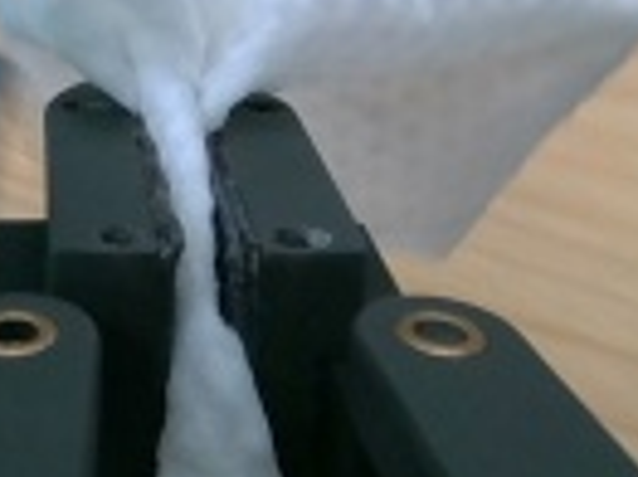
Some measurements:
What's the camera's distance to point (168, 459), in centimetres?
The camera is 8.3 cm from point (168, 459).
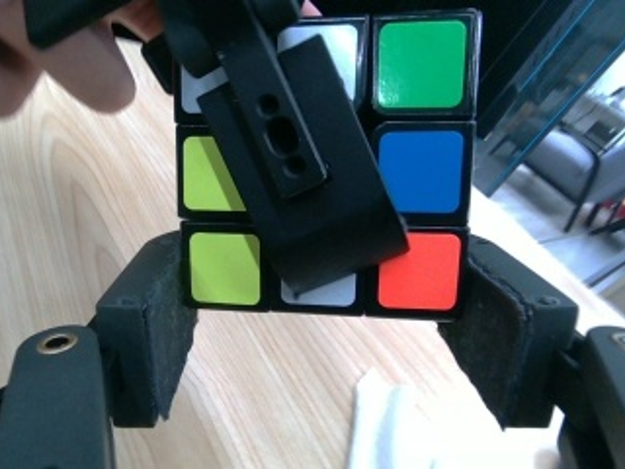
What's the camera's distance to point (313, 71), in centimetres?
The camera is 8.2 cm from point (313, 71).
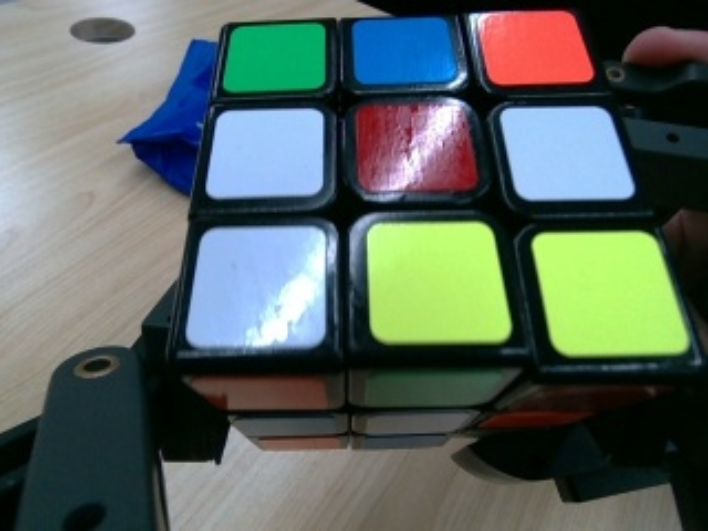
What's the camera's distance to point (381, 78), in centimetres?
The camera is 7.9 cm from point (381, 78).
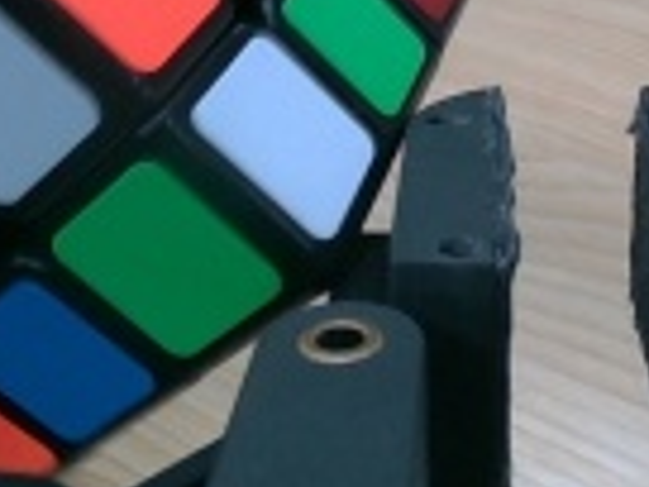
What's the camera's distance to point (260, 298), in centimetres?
The camera is 11.2 cm from point (260, 298).
